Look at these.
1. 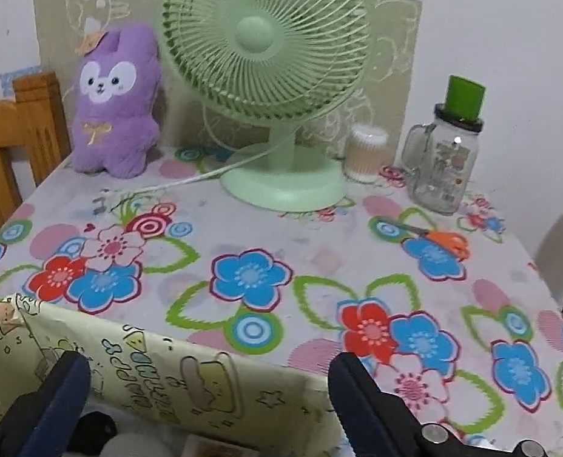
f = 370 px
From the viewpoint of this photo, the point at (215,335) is 293 millimetres away.
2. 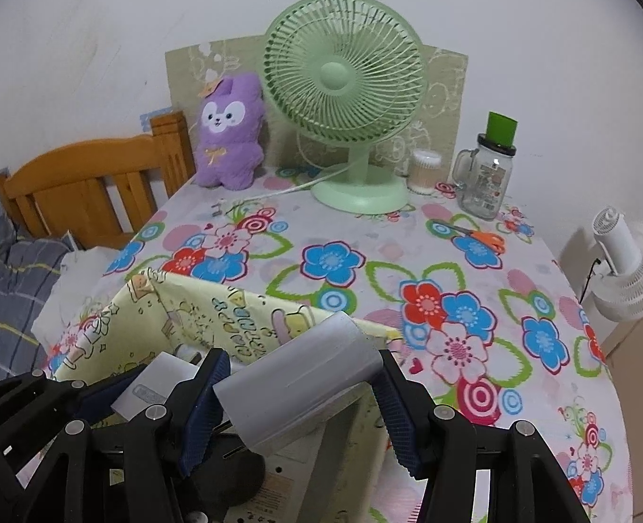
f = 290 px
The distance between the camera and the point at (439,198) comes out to 505 millimetres.
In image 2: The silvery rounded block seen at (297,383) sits 89 millimetres from the camera.
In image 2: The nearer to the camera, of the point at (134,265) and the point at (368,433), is the point at (368,433).
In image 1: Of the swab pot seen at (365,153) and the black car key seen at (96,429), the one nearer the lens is the black car key.
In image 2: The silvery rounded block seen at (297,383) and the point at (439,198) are 500 millimetres apart.
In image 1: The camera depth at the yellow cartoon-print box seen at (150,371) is 176 millimetres.
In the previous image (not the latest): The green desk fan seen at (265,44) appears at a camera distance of 307 millimetres.
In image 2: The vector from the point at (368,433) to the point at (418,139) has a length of 552 millimetres.
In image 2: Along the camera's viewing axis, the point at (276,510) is 130 millimetres out.
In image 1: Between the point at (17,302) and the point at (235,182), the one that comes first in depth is the point at (17,302).
